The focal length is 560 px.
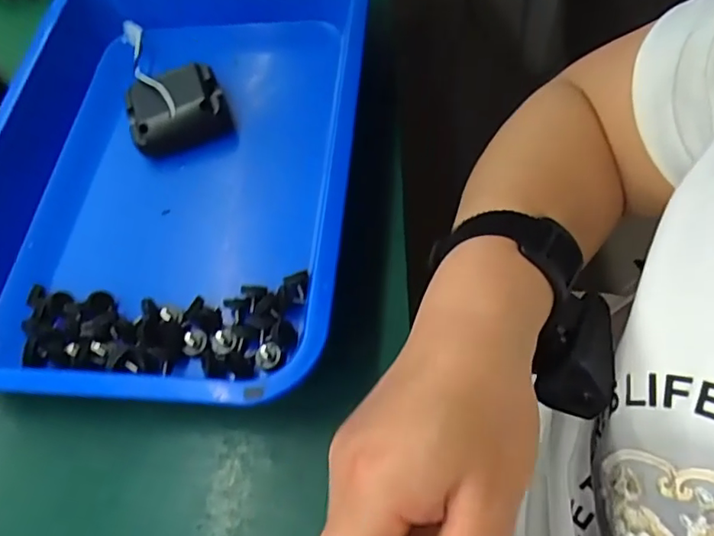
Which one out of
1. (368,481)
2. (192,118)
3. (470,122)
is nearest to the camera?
(368,481)

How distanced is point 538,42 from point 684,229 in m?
0.995

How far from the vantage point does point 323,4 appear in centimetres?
46.9

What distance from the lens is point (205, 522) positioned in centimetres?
29.9

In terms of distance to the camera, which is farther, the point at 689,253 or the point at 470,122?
the point at 470,122

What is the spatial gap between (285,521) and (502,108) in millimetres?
1076

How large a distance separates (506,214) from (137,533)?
0.863 feet

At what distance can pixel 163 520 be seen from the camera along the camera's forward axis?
1.009ft

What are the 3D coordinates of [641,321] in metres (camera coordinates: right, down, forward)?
(0.120, 0.022, 0.235)

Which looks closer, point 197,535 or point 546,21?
point 197,535

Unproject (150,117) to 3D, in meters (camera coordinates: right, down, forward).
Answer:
(-0.149, -0.108, 0.400)

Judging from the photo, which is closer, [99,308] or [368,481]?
[368,481]

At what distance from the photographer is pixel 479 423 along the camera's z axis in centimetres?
18.5

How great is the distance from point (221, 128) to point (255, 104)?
4.9cm

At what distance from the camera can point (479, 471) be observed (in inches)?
7.05

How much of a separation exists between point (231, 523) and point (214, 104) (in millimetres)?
285

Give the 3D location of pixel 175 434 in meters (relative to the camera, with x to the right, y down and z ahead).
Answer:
(-0.108, 0.099, 0.327)

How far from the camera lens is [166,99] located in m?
0.402

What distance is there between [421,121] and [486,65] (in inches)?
6.67

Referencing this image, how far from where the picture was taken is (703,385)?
0.214 metres

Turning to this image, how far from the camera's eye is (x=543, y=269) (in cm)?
23.9

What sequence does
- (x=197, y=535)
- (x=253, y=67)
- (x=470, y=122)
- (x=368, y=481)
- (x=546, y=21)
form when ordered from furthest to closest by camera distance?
(x=470, y=122) > (x=546, y=21) > (x=253, y=67) > (x=197, y=535) > (x=368, y=481)

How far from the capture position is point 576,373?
24.3 centimetres
